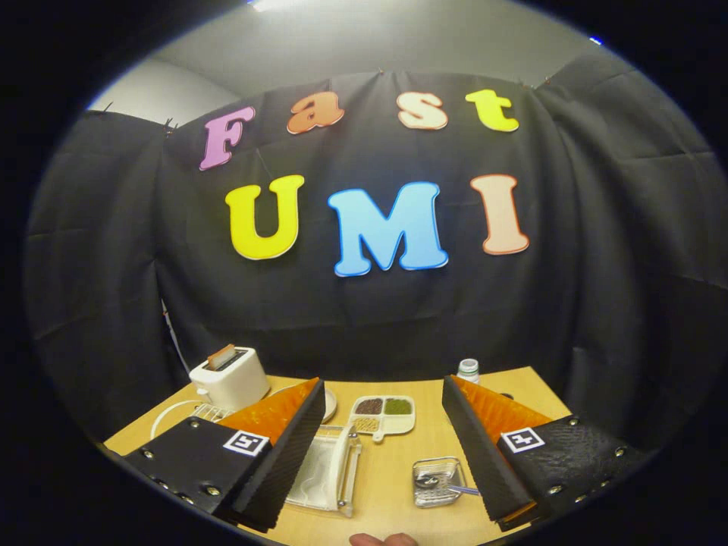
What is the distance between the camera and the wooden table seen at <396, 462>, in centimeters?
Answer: 33.7
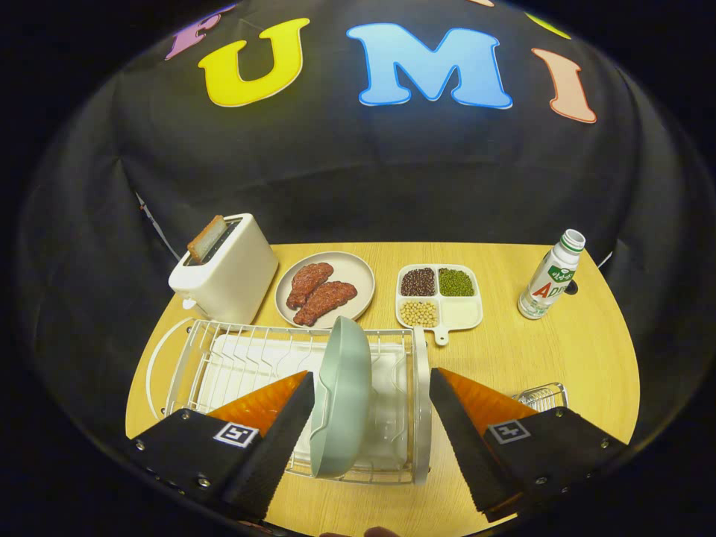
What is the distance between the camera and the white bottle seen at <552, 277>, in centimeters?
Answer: 27.8
